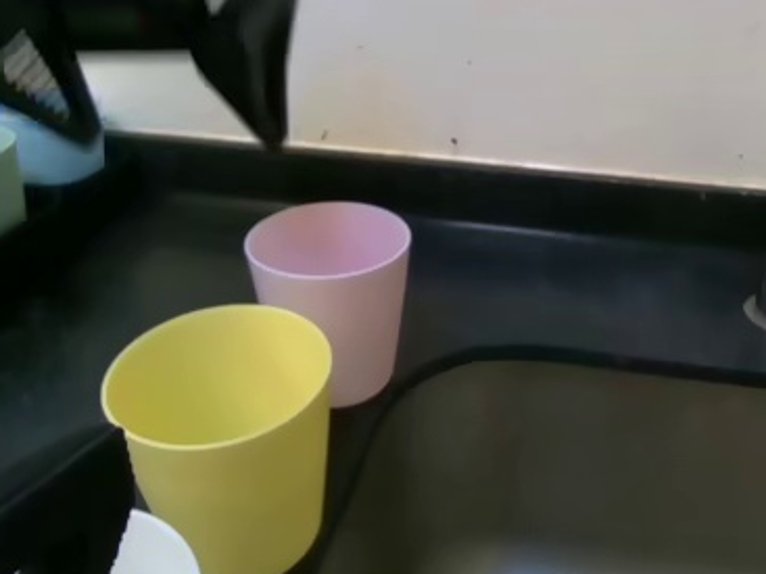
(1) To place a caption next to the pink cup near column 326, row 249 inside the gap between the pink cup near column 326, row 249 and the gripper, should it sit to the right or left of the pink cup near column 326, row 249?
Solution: right
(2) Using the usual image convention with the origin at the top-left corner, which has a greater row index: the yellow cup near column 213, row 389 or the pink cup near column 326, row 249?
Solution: the yellow cup
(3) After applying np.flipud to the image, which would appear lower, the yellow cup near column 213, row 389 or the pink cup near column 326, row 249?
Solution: the pink cup
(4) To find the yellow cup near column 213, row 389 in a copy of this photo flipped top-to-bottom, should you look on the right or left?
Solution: left
